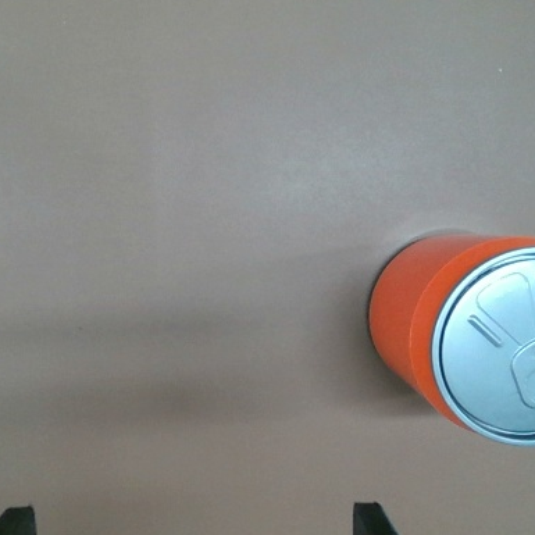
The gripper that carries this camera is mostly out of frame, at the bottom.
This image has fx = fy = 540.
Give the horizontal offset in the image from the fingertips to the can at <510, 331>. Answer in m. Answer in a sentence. The lateral move that lines the hand up with the can at <510, 331> is 0.237 m to the right.
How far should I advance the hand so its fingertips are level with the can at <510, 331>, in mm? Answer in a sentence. The axial distance from the jaws to the can at <510, 331> is 267 mm.
